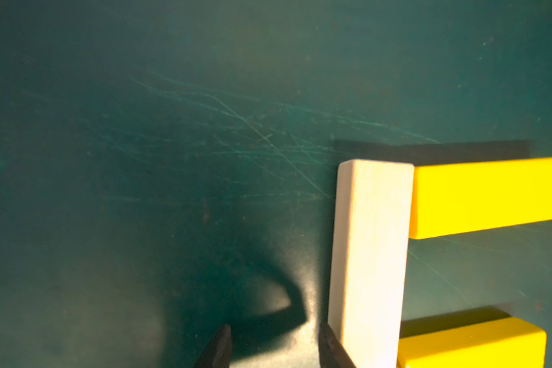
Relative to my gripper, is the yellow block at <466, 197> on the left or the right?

Right.

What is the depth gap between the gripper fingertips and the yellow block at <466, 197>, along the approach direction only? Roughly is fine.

2 centimetres.

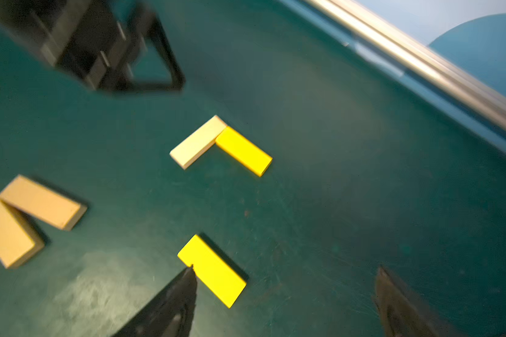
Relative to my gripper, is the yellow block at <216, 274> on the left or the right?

Left.

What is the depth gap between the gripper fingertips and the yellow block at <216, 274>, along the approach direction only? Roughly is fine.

12 centimetres.

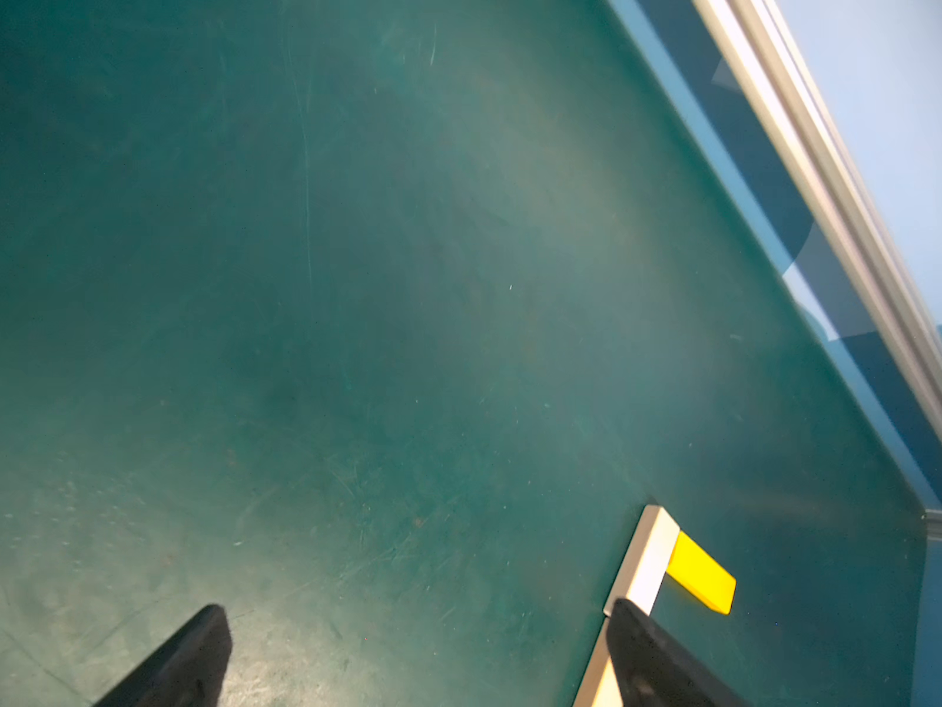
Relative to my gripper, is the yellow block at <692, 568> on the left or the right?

Right.

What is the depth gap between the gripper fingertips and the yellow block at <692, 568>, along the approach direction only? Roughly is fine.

15 centimetres.

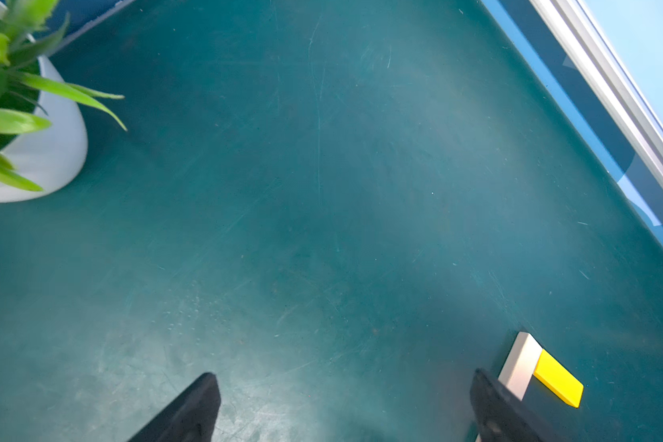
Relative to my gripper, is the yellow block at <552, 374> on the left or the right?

Right.

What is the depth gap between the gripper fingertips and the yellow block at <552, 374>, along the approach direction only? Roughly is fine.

15 centimetres.

